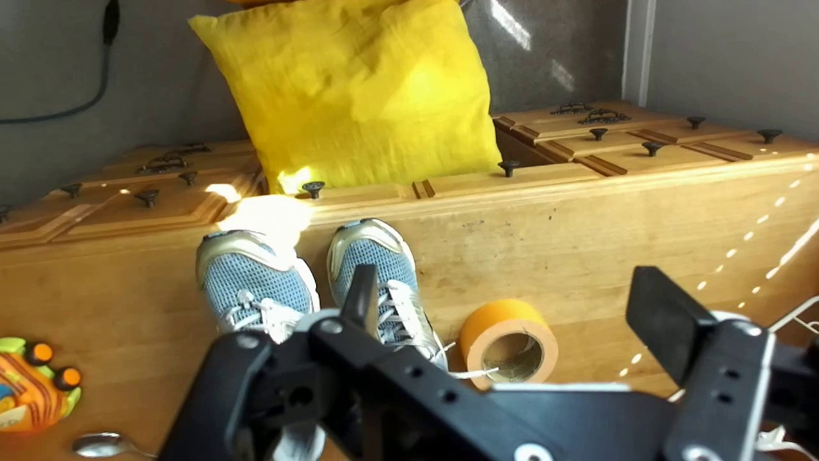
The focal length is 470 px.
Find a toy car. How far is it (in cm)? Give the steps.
Location: (32, 388)
Endpoints: (41, 342), (41, 429)
Apparent size = 429 - 342 = 87 px
Actual size ≈ 10.3 cm
Distance from the camera = focal length * actual size / apparent size = 470 * 10.3 / 87 = 55.6 cm
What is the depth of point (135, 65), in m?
1.139
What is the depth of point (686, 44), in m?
1.052
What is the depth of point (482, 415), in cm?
7.7
